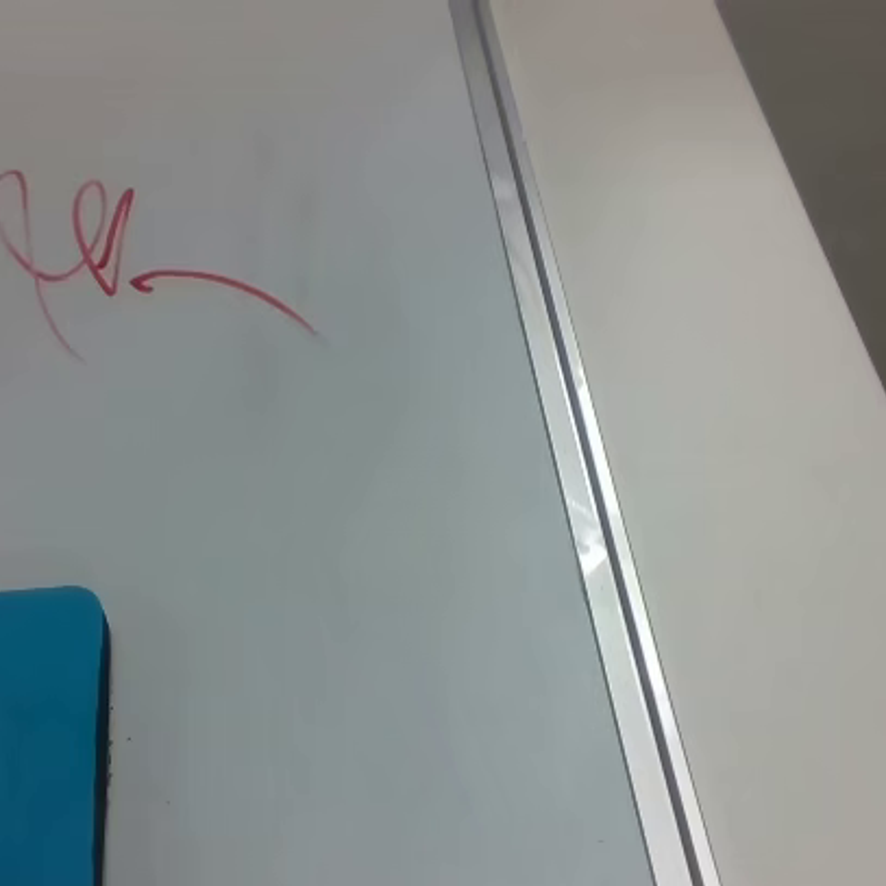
| approach-axis distance from the jaw tips to the eraser | 23.1 cm |
| the notes fingertip range | 44.3 cm |
| the eraser L/R of the gripper | Left |
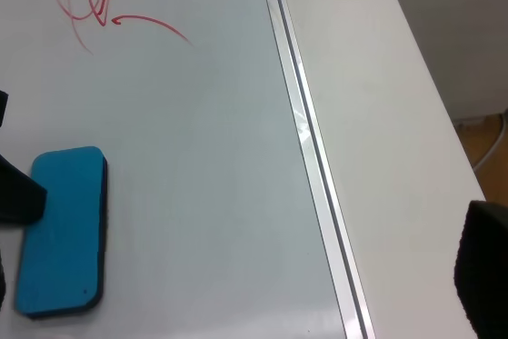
| approach-axis distance from the jaw tips to the notes | 43.3 cm |
| the eraser fingertip range | 29.3 cm |
| the notes L/R of the gripper | Left |
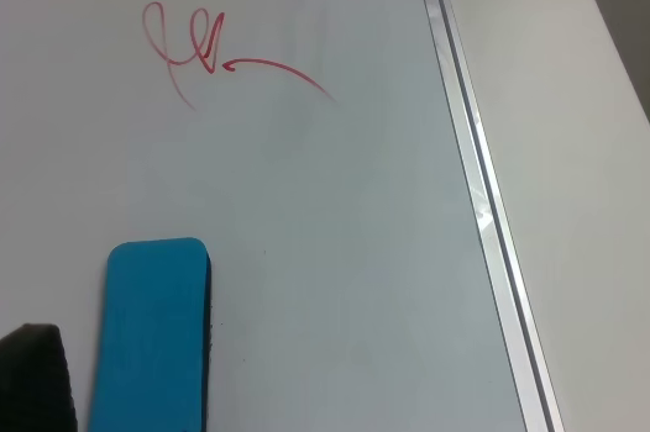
| approach-axis distance from the jaw tips to the notes | 43.2 cm |
| the eraser fingertip range | 29.5 cm |
| the notes L/R of the gripper | Left |
